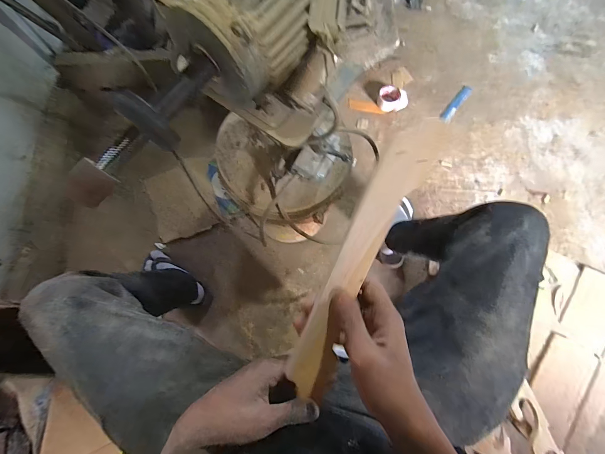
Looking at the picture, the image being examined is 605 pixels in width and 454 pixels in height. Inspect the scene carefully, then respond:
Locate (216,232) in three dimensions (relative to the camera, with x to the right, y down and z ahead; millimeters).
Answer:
(-285, 19, 913)

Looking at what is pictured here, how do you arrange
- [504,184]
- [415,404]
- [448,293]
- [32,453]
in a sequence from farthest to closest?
[504,184] > [32,453] > [448,293] > [415,404]

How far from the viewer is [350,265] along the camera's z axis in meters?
0.243

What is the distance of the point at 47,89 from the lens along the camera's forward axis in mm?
846

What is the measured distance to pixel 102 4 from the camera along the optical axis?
0.775 meters

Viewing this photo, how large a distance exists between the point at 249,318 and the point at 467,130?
39.31 inches

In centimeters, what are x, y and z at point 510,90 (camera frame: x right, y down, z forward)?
(78.7, -51.8, 104.3)

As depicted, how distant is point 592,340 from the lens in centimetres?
78.5

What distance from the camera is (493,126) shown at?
99.5cm

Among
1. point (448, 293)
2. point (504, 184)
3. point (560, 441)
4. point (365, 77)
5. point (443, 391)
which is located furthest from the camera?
point (365, 77)

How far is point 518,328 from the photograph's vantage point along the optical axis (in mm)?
370

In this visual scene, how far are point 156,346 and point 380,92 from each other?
104.5 centimetres

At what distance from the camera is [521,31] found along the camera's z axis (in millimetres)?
1143

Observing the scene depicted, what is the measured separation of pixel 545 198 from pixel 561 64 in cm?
60.7

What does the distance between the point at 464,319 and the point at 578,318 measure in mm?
739

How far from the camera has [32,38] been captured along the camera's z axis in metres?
0.791

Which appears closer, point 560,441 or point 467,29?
point 560,441

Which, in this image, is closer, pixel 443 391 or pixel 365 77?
pixel 443 391

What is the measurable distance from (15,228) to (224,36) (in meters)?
0.859

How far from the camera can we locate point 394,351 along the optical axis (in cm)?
22.3

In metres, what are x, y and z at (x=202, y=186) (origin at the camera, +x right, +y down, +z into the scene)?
(-0.338, -0.137, 0.933)

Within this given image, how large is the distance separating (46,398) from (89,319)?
28.1 cm

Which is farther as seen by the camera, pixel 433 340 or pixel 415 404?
pixel 433 340
